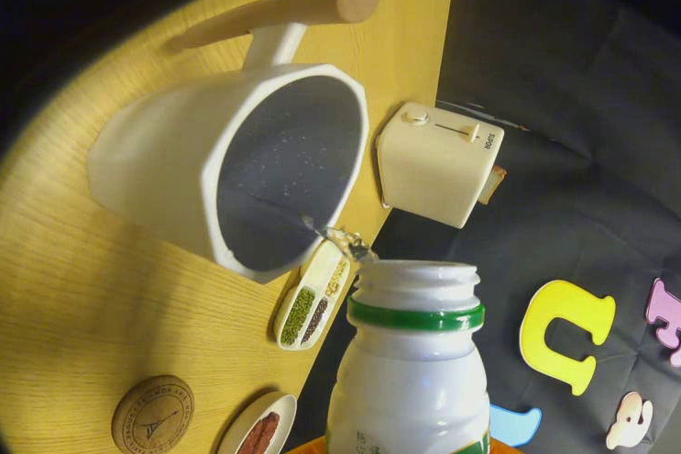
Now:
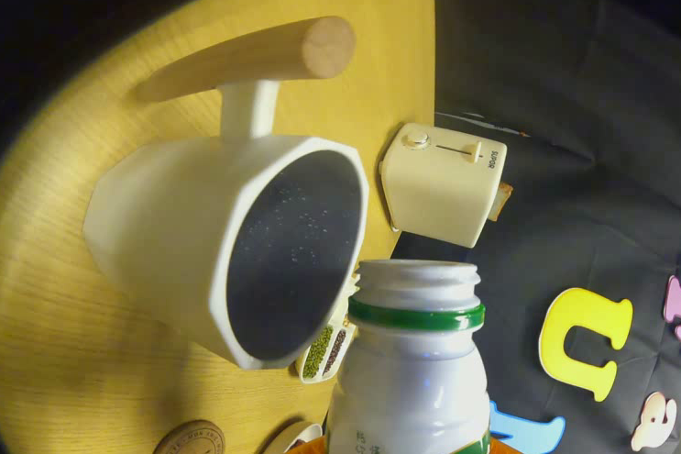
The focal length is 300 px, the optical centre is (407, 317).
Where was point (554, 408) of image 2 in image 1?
[531, 399]
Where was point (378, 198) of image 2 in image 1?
[371, 170]
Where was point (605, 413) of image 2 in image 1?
[582, 408]
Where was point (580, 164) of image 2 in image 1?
[576, 161]
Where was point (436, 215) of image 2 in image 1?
[427, 192]
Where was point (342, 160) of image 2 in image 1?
[348, 94]
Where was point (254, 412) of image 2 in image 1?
[227, 374]
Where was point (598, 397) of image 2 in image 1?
[576, 391]
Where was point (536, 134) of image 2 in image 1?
[535, 128]
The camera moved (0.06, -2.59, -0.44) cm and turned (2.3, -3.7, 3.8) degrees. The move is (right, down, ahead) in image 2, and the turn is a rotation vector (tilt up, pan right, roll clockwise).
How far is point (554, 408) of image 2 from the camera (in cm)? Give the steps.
Same point in image 1: (531, 399)
Lens distortion: too large to triangulate
Depth by eye ≈ 70.1 cm
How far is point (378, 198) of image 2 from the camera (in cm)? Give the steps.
Same point in image 1: (371, 170)
Lens distortion: too large to triangulate
Depth by eye ≈ 44.9 cm
